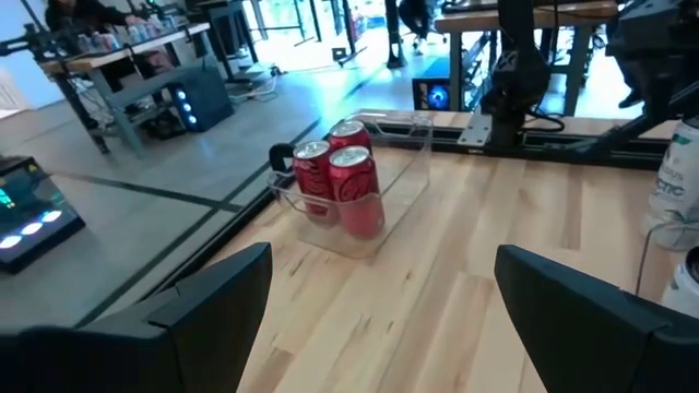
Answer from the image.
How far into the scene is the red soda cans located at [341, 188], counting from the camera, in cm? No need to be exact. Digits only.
48
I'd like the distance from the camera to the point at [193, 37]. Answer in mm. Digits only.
3464
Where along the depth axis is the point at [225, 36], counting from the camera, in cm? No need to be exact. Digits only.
414
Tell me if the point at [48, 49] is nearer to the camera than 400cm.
Yes.
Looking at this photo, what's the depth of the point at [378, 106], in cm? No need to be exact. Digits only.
316
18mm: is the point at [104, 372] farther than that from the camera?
Yes.
